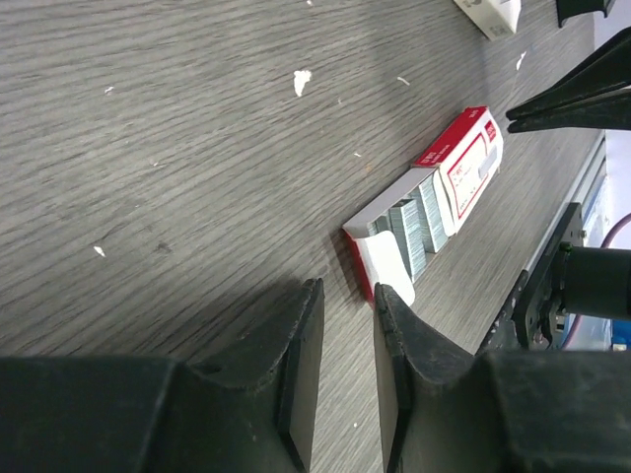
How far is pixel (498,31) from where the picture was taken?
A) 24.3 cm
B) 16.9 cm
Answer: A) 24.3 cm
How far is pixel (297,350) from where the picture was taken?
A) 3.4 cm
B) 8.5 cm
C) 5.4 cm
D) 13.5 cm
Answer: B) 8.5 cm
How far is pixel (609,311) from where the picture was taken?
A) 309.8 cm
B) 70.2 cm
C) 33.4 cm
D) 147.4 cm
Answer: C) 33.4 cm
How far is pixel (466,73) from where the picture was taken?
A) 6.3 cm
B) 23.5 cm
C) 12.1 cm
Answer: B) 23.5 cm
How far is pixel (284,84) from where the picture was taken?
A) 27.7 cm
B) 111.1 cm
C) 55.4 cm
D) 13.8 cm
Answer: D) 13.8 cm
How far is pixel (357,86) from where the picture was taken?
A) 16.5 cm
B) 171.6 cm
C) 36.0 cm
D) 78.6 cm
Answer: A) 16.5 cm
